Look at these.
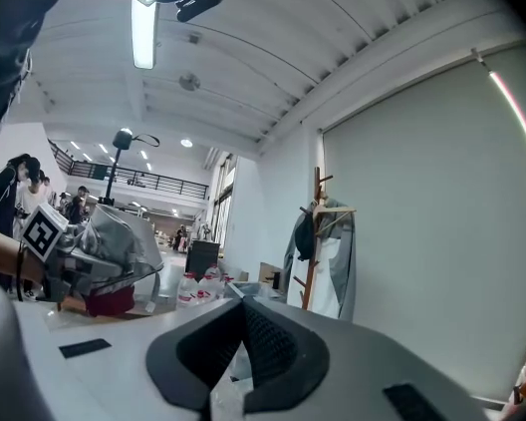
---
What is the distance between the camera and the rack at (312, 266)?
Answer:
Its depth is about 2.5 feet.
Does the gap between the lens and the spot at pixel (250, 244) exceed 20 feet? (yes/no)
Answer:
no
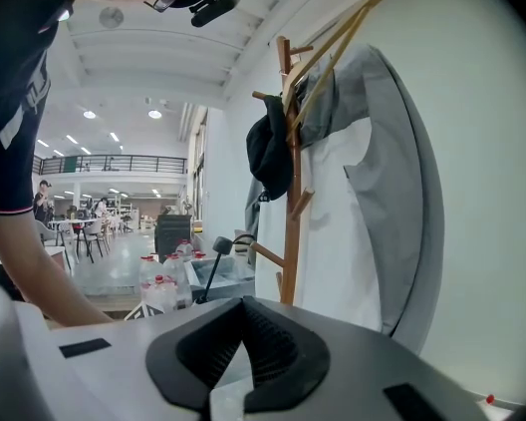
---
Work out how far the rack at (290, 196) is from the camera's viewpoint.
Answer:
1.1 feet from the camera.
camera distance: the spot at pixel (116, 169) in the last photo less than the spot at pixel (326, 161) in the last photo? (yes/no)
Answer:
no
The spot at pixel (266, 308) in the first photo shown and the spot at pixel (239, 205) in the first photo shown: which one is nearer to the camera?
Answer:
The spot at pixel (266, 308) in the first photo shown, I think.
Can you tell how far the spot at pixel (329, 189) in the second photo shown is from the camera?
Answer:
Roughly 0.9 feet.
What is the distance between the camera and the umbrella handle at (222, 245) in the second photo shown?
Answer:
Approximately 1.0 feet.
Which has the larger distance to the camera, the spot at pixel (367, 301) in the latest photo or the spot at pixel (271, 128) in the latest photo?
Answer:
The more distant is the spot at pixel (271, 128) in the latest photo.
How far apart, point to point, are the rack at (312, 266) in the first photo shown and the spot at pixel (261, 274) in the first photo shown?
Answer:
Best guess: 3.8 feet.
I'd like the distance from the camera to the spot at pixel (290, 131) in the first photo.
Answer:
That's 6.4 feet.
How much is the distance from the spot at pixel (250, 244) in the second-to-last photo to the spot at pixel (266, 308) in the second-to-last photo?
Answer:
My estimate is 7.4 feet.
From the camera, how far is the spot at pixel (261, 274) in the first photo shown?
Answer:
The spot at pixel (261, 274) in the first photo shown sits about 5.7 feet away.
